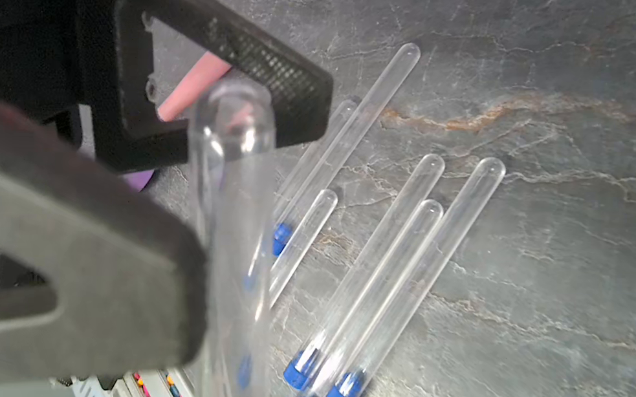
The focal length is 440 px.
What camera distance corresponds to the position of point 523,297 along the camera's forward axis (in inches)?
9.63

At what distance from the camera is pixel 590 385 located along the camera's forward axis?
225 mm

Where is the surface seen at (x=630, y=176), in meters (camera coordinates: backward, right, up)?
(-0.235, 0.138, 0.010)

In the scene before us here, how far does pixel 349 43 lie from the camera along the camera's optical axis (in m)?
0.331

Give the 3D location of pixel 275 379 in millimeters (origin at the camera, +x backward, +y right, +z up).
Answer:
(-303, -31, -117)

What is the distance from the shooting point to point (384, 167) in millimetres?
297

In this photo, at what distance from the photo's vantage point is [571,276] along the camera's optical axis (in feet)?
0.779

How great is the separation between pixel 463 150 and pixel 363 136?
6.3 cm

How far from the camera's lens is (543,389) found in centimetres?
23.2

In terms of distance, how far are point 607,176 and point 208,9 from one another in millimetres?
214

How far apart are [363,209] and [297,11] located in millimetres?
172

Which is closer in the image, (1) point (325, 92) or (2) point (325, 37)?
(1) point (325, 92)

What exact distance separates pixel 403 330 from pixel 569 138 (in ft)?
0.411

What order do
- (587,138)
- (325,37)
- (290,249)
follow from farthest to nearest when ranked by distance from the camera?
1. (325,37)
2. (290,249)
3. (587,138)

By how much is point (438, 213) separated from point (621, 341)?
0.093 meters

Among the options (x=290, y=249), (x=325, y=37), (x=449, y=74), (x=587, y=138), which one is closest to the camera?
(x=587, y=138)

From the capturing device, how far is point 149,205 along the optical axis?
58 mm

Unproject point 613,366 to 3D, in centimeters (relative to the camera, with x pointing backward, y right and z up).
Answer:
(-22.3, 12.4, -6.8)

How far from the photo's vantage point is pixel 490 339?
0.809ft

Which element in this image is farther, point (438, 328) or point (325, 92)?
point (438, 328)

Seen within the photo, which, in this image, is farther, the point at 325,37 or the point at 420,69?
the point at 325,37

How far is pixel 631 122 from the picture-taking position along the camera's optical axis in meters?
0.240

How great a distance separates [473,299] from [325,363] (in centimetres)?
9.5
